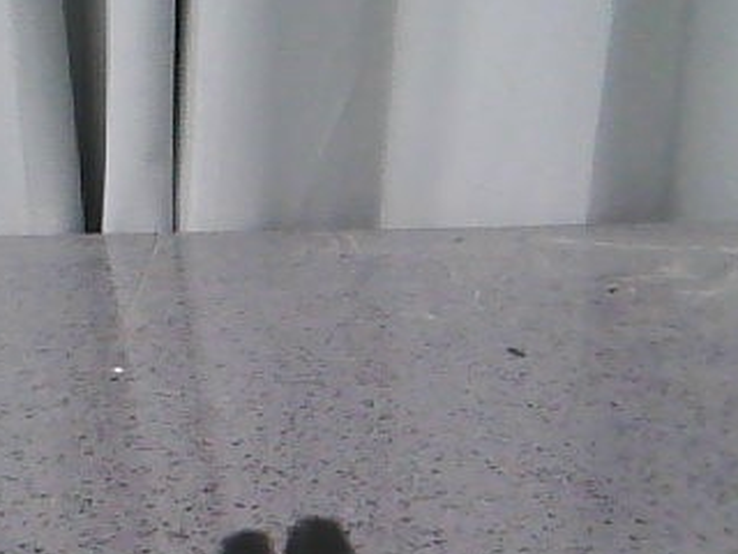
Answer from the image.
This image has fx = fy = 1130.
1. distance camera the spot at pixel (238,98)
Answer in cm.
The range from the camera to the spot at pixel (238,98) is 61.8 cm.
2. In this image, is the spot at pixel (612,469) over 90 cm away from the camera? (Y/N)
N.
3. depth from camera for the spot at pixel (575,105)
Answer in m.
The spot at pixel (575,105) has a depth from the camera of 0.640 m.
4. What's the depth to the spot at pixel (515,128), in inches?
The spot at pixel (515,128) has a depth from the camera of 25.7 in.
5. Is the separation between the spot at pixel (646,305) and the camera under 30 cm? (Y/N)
N.
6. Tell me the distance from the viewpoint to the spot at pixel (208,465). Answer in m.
Looking through the camera, the spot at pixel (208,465) is about 0.372 m away.
